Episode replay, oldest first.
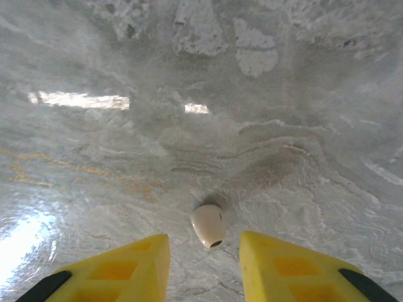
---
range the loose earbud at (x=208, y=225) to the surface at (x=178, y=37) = 7.4 centimetres
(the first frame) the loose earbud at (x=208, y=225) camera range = 10.5 centimetres
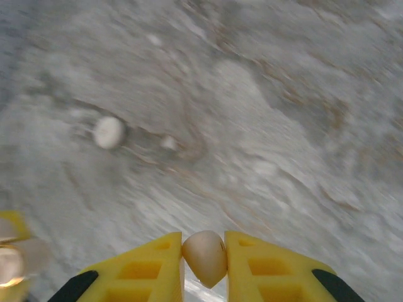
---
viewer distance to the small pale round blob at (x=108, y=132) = 36.3 centimetres
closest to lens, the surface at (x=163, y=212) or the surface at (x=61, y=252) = the surface at (x=163, y=212)
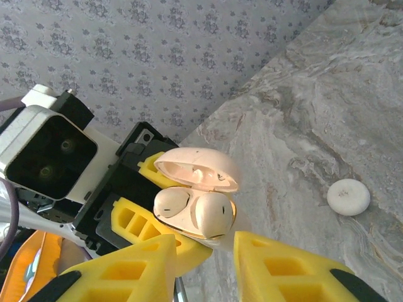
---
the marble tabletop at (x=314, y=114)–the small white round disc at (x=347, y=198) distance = 18.9 centimetres
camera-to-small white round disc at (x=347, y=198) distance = 31.0 centimetres
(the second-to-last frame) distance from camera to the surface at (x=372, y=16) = 24.3 centimetres
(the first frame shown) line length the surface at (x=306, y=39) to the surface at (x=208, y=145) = 4.6 centimetres
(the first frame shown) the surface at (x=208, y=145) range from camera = 9.0 centimetres
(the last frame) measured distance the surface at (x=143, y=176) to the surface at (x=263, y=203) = 28.4 centimetres
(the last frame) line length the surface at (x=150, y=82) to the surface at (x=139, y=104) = 6.8 centimetres
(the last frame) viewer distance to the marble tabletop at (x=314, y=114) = 44.8 centimetres
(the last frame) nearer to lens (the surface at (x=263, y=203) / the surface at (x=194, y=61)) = the surface at (x=263, y=203)
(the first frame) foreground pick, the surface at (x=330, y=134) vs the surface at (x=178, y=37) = the surface at (x=178, y=37)
